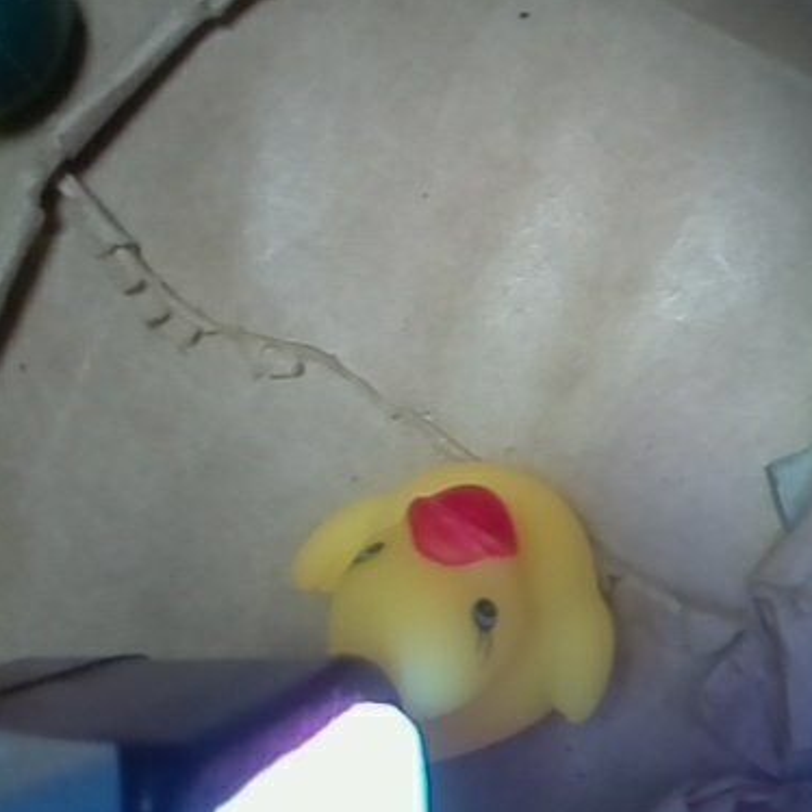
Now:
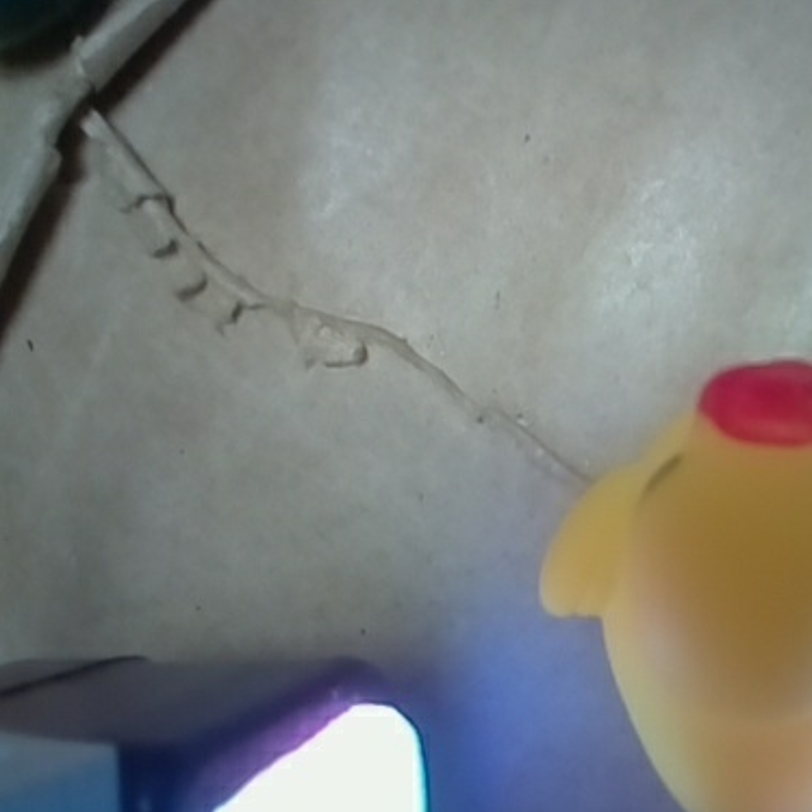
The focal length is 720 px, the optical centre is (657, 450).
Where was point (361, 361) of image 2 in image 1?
[299, 373]
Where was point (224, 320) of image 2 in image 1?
[186, 343]
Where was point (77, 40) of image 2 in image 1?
[51, 117]
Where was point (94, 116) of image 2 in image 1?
[69, 179]
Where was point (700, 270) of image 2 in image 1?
[561, 297]
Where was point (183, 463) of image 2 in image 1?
[156, 459]
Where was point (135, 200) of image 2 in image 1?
[109, 249]
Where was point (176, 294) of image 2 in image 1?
[145, 323]
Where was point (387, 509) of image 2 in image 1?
[324, 488]
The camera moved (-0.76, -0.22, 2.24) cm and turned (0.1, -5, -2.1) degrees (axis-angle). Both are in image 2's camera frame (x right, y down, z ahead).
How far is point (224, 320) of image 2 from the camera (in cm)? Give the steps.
Match in image 1: (186, 343)
Lens distortion: too large to triangulate
Depth ≈ 7.2 cm
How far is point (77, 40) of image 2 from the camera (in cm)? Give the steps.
Match in image 1: (51, 117)
Lens distortion: too large to triangulate
Depth ≈ 7.3 cm
